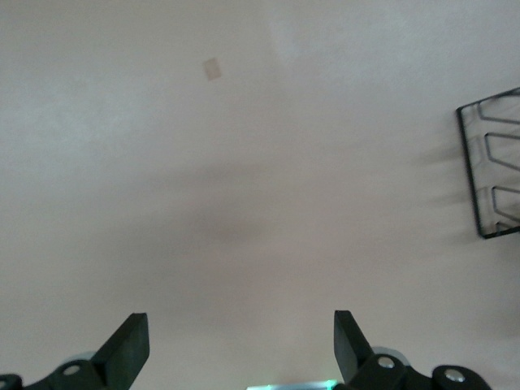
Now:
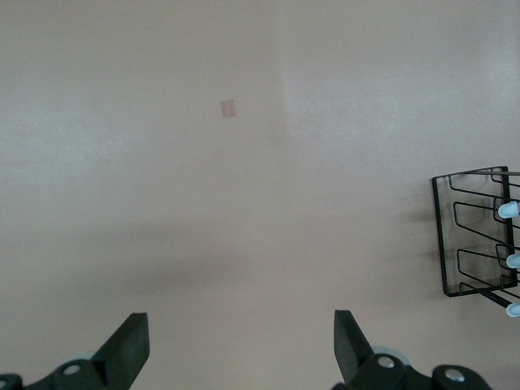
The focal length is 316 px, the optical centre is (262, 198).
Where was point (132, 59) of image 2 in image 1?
[101, 33]
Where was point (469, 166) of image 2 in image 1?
[502, 88]
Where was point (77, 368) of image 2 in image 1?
on the gripper
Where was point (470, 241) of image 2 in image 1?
[507, 175]
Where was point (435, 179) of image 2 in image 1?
[460, 109]
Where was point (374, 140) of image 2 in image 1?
[383, 76]
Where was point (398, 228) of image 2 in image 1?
[420, 172]
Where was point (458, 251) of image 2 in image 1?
[493, 189]
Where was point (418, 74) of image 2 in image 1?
out of view
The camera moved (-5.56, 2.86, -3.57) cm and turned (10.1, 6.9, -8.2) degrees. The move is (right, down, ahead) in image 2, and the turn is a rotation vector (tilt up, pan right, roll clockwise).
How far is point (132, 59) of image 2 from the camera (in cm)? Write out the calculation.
Same point in image 1: (101, 33)
Lens distortion: small
Corrected for the turn = (101, 33) rotated by (-10.1, -6.9, 8.2) degrees = (87, 68)
Shift in x = 87 − 132 = -45 px
Pixels from centre = 87 − 262 = -175 px
Depth = (focal length × move right − pixels from centre × move ahead) ÷ shift = (316 × (-5.56) − (-175) × (-3.57)) ÷ (-45) = (-1756.96 − 624.75) ÷ (-45) = -2381.71 ÷ (-45) = 52.9 cm
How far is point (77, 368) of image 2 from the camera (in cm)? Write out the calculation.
Same point in image 1: it moves with the camera, so can't triangulate
Estimated depth ≈ 10.4 cm
